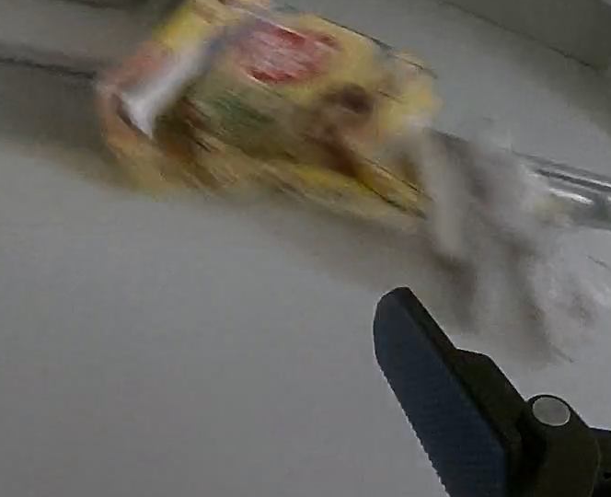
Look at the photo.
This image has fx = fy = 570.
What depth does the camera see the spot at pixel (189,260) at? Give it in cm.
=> 22.7 centimeters.
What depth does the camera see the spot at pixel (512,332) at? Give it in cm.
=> 29.9 centimeters.
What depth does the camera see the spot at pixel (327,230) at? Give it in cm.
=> 27.1 centimeters.
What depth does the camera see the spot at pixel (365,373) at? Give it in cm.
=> 24.1 centimeters.
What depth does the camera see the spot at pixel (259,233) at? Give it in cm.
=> 25.1 centimeters.
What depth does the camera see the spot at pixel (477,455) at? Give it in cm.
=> 8.2 centimeters.
